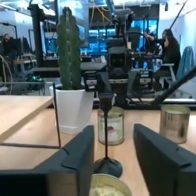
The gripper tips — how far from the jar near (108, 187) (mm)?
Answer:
165 millimeters.
